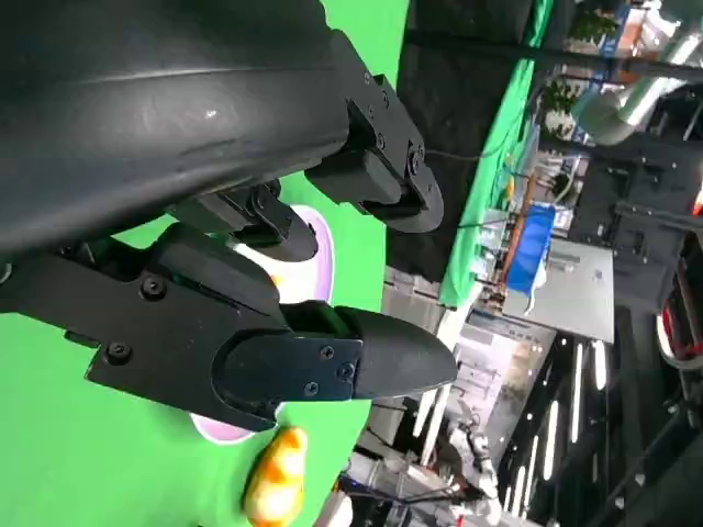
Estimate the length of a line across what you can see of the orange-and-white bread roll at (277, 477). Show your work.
Actual size ≈ 5.3 cm
Edges: (252, 475), (303, 479)
Apparent size = √((303 − 252)² + (479 − 475)²) = 51 px
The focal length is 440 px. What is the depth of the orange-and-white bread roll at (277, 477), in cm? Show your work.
Depth = focal length × actual size / apparent size = 440 × 5.3 / 51 = 45.7 cm
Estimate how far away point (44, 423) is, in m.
0.208
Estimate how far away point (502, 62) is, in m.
0.849
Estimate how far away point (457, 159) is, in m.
0.995
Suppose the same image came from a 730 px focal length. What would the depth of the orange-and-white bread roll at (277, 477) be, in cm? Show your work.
Depth = focal length × actual size / apparent size = 730 × 5.3 / 51 = 75.9 cm
